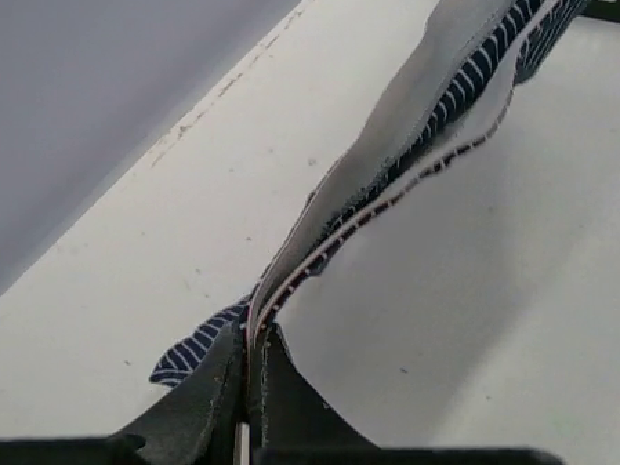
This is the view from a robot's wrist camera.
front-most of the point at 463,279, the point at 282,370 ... the point at 282,370
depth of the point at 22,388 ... 18.4 inches
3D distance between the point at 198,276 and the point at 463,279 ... 9.1 inches
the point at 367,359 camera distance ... 16.8 inches
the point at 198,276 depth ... 19.2 inches
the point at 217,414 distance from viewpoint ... 3.3 inches
